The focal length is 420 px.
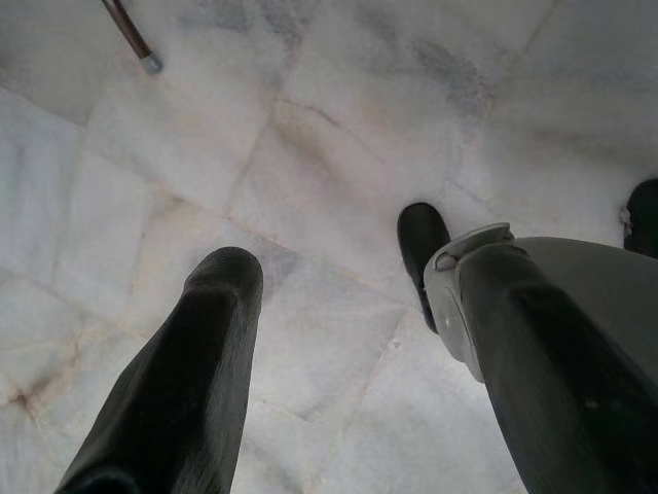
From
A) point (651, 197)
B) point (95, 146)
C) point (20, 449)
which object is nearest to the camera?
point (651, 197)

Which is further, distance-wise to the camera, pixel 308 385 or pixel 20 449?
pixel 20 449

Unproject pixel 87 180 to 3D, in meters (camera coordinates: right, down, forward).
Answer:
(-0.400, -0.106, 0.670)

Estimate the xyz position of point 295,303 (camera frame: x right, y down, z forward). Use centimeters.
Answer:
(-5.7, 8.9, 64.1)

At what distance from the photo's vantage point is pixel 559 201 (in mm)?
574

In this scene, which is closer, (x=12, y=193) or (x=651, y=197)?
(x=651, y=197)

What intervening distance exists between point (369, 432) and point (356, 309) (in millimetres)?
200

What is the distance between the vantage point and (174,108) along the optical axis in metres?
0.631

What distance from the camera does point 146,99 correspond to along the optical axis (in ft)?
2.086

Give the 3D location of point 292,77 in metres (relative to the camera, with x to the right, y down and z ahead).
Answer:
(-0.058, -0.245, 0.600)

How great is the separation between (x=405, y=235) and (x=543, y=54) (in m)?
0.305

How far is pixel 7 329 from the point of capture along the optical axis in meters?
0.730

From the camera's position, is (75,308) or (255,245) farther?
(75,308)

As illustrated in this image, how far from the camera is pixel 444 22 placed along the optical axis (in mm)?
562

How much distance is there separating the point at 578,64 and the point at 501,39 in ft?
0.352

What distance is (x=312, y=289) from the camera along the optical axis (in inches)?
24.95

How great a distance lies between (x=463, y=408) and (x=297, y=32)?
60.7 centimetres

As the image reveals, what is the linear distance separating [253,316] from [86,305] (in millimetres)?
736

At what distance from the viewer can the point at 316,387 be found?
25.65 inches

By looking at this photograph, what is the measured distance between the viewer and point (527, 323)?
70 millimetres

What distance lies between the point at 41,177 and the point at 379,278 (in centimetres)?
58.4

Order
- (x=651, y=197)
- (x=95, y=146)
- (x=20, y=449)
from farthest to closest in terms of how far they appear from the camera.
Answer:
(x=20, y=449), (x=95, y=146), (x=651, y=197)

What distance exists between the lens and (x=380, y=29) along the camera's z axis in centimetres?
57.4
